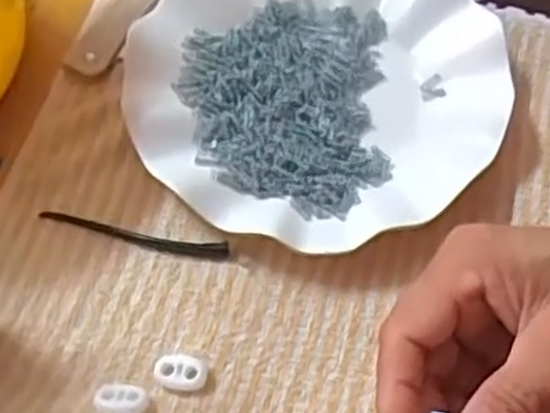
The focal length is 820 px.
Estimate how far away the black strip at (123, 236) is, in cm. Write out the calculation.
Endpoints: (39, 218), (230, 250)
Actual size ~ 9.0 cm
Size in pixels = sqrt((230 - 39)**2 + (250 - 218)**2) = 194 px
Distance from the camera = focal length * actual size / size in pixels = 820 * 9.0 / 194 = 38.0 cm
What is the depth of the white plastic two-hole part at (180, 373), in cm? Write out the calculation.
Endpoints: (152, 372), (209, 372)
Actual size ~ 2.4 cm
Size in pixels = 209 - 152 = 57 px
Distance from the camera = focal length * actual size / size in pixels = 820 * 2.4 / 57 = 34.5 cm
